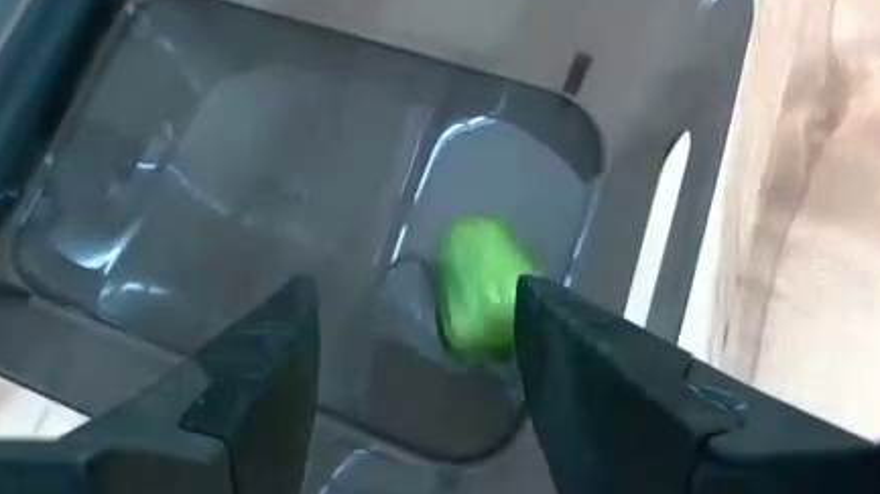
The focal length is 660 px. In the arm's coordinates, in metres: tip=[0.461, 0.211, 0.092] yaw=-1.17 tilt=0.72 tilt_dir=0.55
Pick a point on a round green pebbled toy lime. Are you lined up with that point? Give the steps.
Round green pebbled toy lime: at (482, 261)
Spot straight below the gripper: (435, 360)
Offset right in the picture ≈ 0.014 m
Offset up in the picture ≈ 0.022 m
Picture right, in the arm's axes = (cos(yaw), sin(yaw)) = (cos(-1.17), sin(-1.17)) = (0.390, -0.921)
Picture up, in the arm's axes = (-sin(yaw), cos(yaw)) = (0.921, 0.390)
Move = offset right * picture right + offset up * picture up = 0.014 * (0.390, -0.921) + 0.022 * (0.921, 0.390) = (0.026, -0.004) m
Goal = tip + move = (0.461, 0.211) + (0.026, -0.004) = (0.487, 0.207) m
Length of the move = sqrt(0.026^2 + (-0.004)^2) = 0.026 m
Lined up (within 0.02 m)? 0.026 >= 0.02, so no
